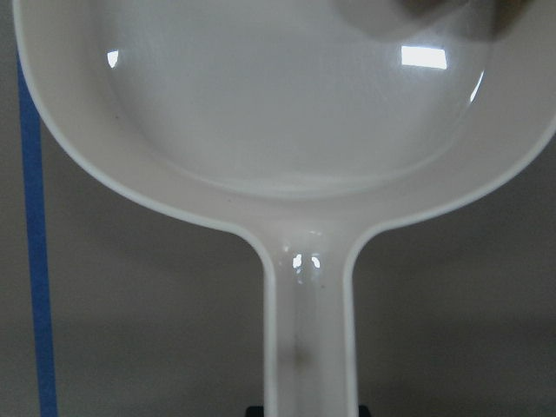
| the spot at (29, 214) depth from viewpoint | 215 millimetres |
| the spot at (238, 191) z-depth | 201 millimetres |
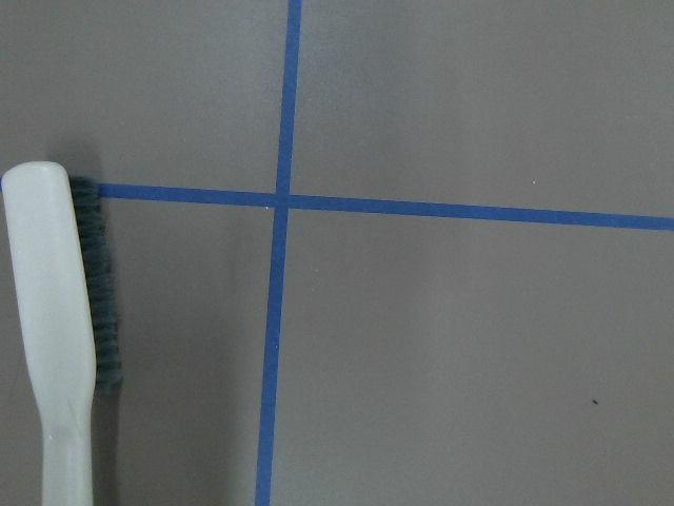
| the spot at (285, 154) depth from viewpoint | 353 millimetres |
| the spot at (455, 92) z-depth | 367 millimetres |
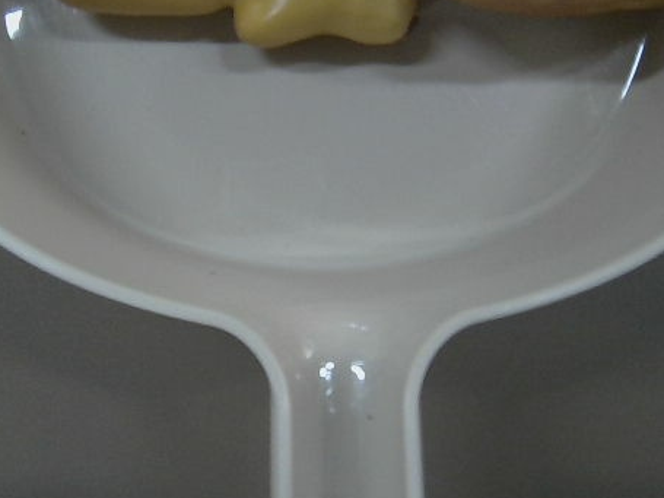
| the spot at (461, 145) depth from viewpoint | 202 millimetres |
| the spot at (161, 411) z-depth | 214 millimetres |
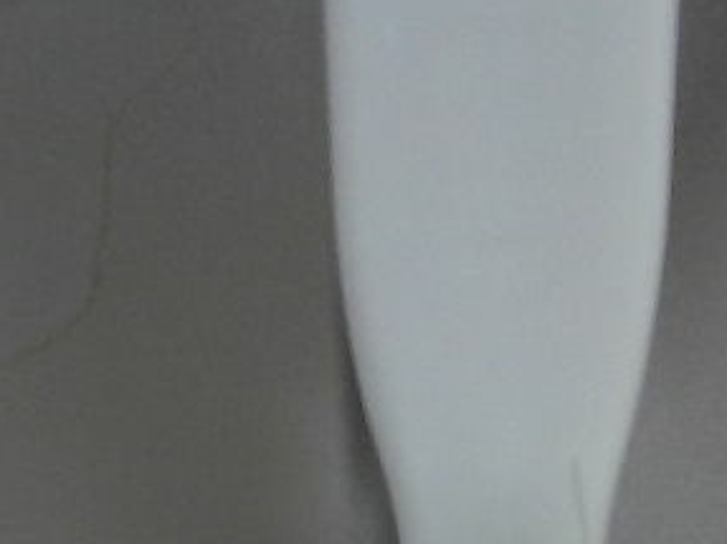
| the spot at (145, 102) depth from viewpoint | 219 millimetres |
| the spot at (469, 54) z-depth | 161 millimetres |
